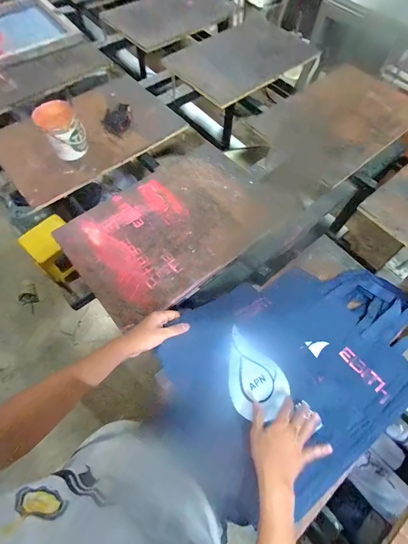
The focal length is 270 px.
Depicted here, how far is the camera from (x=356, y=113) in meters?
1.040

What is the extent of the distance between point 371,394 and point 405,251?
0.445 metres

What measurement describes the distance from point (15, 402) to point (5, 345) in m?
1.373

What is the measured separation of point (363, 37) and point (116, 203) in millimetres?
2086

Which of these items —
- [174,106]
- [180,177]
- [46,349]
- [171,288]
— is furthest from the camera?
[46,349]

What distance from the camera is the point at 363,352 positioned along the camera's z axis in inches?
24.71

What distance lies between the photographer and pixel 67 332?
1.590 meters

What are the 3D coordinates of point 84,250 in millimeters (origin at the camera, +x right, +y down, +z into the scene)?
(-331, -60, 752)

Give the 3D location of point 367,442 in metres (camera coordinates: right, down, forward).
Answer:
(0.328, 0.343, 0.544)

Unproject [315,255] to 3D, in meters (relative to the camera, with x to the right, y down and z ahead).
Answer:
(0.301, -0.046, 0.734)

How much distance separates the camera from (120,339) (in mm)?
496

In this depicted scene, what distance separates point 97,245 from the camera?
2.500 ft

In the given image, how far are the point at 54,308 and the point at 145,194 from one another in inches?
43.36

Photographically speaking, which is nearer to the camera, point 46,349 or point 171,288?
point 171,288

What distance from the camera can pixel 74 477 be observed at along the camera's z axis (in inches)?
12.14

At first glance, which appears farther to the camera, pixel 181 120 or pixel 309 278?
pixel 181 120

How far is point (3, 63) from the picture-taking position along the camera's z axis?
117.1 centimetres

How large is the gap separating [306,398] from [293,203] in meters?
0.616

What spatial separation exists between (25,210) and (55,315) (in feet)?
2.312

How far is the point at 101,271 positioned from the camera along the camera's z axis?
2.376ft

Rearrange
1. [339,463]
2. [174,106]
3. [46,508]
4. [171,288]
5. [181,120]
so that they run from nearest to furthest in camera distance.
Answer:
[46,508], [339,463], [171,288], [181,120], [174,106]

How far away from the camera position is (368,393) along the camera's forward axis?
0.567m

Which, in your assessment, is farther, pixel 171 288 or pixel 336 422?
pixel 171 288
